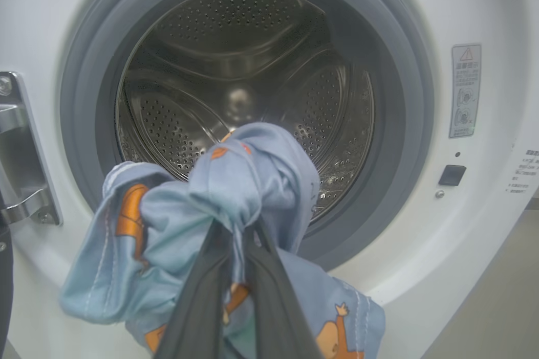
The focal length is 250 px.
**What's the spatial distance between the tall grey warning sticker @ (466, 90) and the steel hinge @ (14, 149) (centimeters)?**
Roughly 39.0 cm in a straight line.

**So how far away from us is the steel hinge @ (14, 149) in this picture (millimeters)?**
I'd estimate 203 mm.

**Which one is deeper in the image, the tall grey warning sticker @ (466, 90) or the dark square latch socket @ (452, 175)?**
My answer is the dark square latch socket.

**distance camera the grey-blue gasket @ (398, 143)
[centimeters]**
Looks like 23.6 cm.

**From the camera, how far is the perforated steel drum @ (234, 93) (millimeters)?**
526 mm, roughly.

